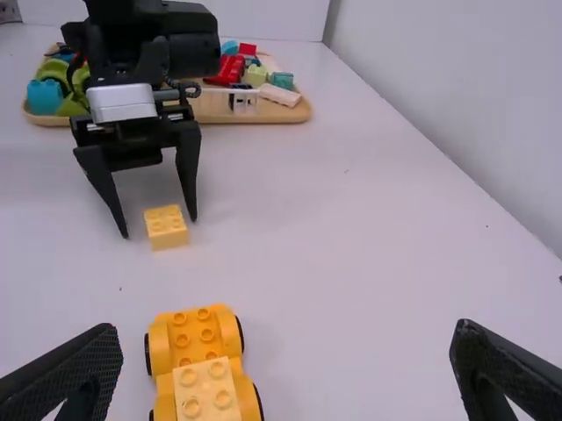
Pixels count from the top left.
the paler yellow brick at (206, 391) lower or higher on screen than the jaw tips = lower
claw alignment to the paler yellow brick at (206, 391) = left: 1.6 in / down: 3.7 in
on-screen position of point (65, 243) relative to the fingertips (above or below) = above
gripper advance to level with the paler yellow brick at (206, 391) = 2.1 in
